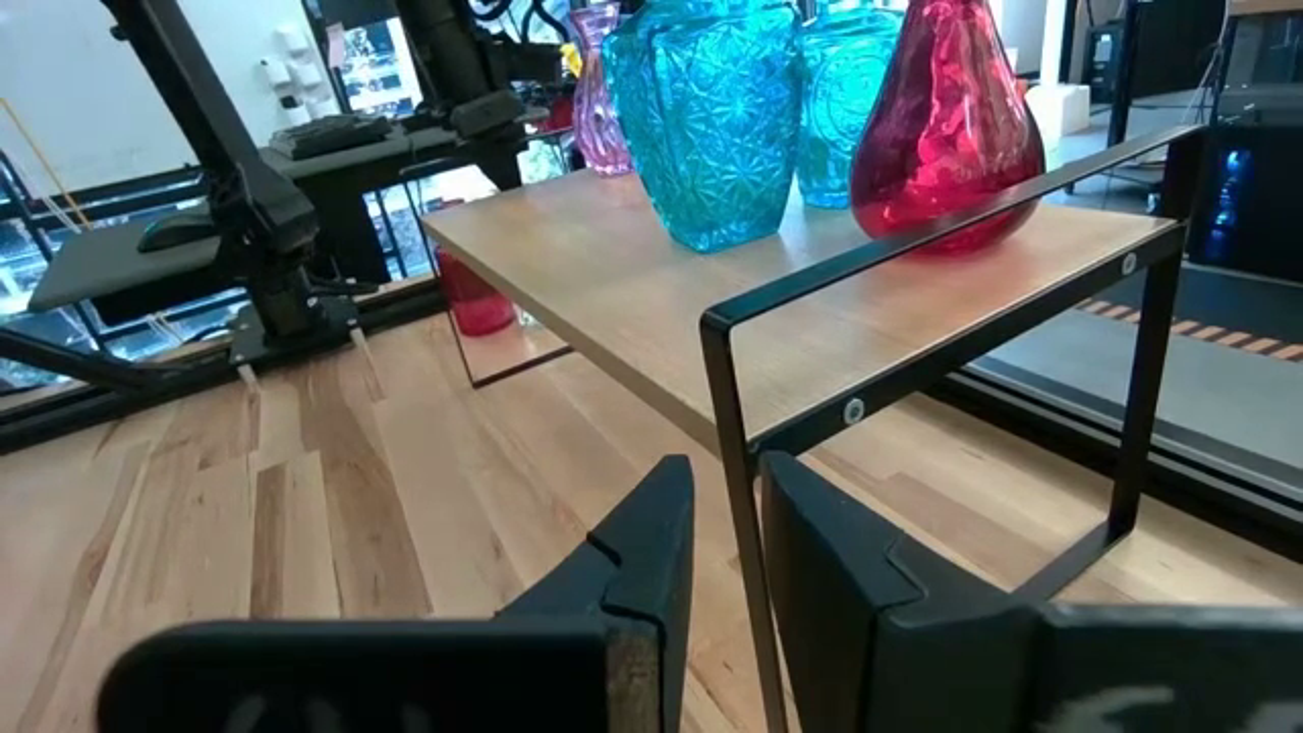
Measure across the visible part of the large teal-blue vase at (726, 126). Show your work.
Actual size ≈ 7.5 cm
Opposite edges: (621, 126), (797, 126)
Apparent size = 797 - 621 = 176 px
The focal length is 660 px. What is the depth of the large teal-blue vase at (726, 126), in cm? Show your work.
Depth = focal length × actual size / apparent size = 660 × 7.5 / 176 = 28.1 cm
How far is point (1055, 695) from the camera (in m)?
0.037
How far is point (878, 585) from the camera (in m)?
0.063
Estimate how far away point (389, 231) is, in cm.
108.9
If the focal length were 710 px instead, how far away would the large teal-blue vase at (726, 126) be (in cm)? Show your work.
Depth = focal length × actual size / apparent size = 710 × 7.5 / 176 = 30.3 cm
